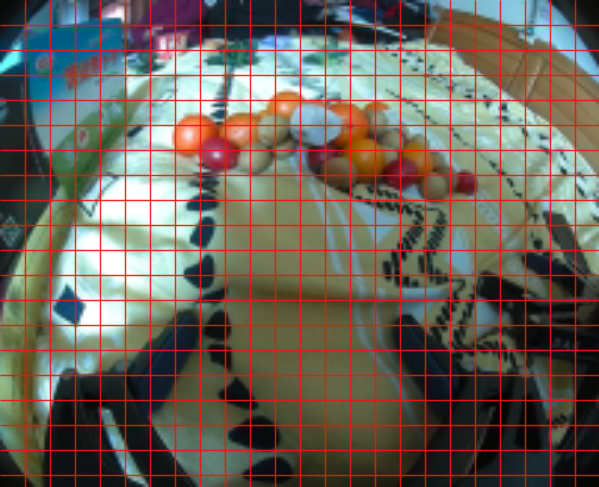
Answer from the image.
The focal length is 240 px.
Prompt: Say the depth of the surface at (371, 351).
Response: I'd say 8.3 cm.

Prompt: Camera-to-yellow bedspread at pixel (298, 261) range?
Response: About 10.3 cm.

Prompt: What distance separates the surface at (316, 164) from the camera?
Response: I'd say 16.7 cm.

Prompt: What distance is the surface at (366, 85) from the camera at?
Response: 34.5 cm.

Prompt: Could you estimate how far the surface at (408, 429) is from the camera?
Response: About 6.1 cm.

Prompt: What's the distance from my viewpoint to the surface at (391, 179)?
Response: The depth is 16.6 cm.

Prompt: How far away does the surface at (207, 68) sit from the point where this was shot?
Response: Around 35.0 cm.

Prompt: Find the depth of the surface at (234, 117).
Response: 16.3 cm from the camera.

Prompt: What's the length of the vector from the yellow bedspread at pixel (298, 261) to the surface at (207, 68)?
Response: That's roughly 47.7 cm.

